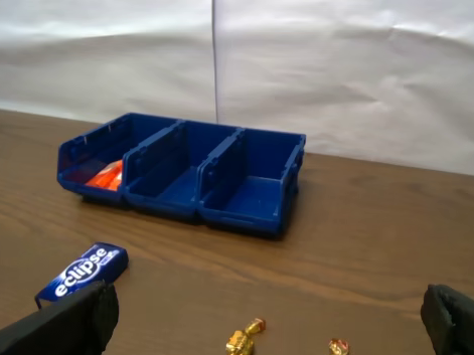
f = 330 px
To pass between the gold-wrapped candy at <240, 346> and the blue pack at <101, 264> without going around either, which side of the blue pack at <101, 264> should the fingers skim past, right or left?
right
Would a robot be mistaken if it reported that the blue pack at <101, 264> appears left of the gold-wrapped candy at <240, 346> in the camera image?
no
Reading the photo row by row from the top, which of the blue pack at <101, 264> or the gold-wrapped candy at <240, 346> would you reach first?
the blue pack
